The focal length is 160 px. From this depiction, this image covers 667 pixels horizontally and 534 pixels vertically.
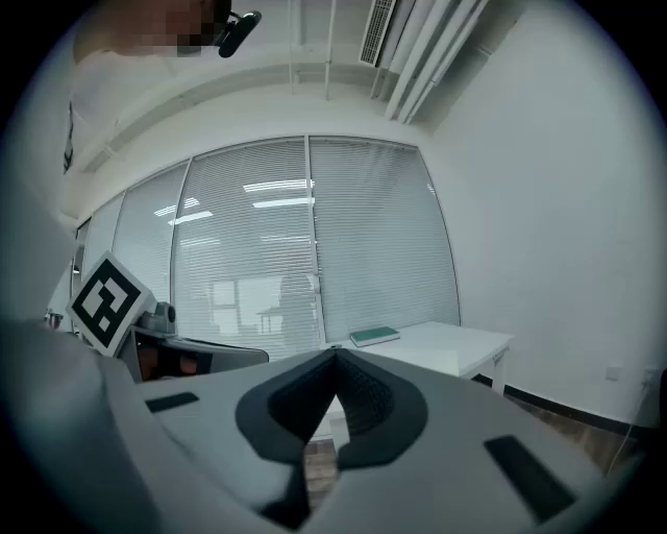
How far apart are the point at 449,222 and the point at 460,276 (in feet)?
1.544

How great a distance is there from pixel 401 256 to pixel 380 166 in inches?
31.08

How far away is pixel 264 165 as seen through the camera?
3.508 feet

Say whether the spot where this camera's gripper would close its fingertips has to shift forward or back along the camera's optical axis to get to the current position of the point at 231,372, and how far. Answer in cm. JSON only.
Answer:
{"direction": "back", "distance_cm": 4.7}

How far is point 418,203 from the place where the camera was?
3.825 ft

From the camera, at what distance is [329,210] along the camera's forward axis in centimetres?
107.3

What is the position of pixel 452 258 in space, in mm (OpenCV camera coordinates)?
(977, -77, 1133)

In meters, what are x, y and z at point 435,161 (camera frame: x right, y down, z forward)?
(0.986, -1.048, 1.230)

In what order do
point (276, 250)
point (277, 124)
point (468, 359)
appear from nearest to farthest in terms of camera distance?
1. point (468, 359)
2. point (276, 250)
3. point (277, 124)

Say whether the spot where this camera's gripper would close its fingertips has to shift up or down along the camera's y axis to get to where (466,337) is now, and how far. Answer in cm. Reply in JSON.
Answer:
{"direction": "down", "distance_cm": 30.1}

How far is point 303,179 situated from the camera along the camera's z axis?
1.077 m

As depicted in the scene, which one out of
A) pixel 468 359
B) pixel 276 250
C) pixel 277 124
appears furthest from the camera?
pixel 277 124

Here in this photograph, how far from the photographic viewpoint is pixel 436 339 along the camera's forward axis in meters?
0.699

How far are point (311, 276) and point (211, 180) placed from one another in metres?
1.168

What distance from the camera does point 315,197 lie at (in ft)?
3.524

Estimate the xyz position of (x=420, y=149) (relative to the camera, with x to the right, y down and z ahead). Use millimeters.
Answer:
(849, -1170, 1241)

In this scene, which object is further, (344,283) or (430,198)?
(430,198)

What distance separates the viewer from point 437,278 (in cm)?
109.0

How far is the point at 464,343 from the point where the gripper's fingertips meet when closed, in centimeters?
80.9

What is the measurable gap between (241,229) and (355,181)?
914mm

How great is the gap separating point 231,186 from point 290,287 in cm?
91.9

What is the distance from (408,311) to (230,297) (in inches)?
47.33

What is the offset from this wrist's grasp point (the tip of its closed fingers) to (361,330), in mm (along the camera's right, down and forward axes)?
(176, 355, 872)

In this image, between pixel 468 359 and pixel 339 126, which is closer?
pixel 468 359

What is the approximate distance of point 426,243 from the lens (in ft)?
3.677

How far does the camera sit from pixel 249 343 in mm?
885

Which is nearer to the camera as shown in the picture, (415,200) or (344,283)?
(344,283)
